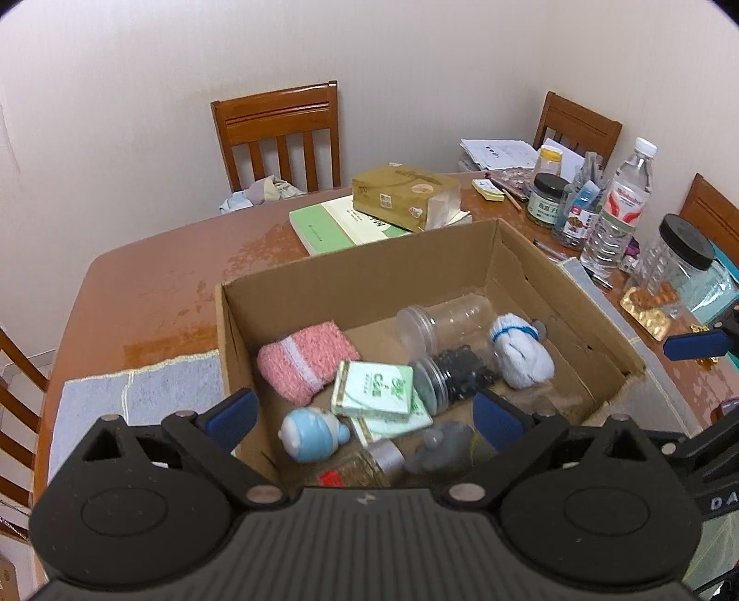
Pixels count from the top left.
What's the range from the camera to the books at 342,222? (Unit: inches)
19.0 inches
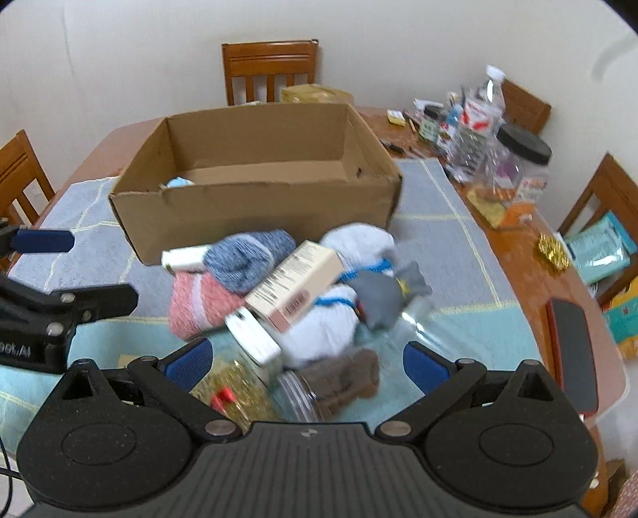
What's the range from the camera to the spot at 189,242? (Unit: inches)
11.5 inches
